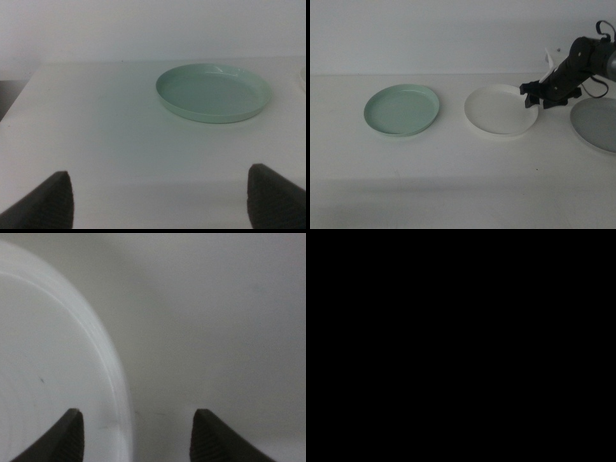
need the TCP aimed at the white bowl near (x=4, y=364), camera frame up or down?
Up, in the image.
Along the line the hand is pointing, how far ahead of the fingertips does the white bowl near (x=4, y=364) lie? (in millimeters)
I'd say 41 millimetres.
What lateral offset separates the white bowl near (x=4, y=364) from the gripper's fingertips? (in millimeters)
68 millimetres left, more or less.
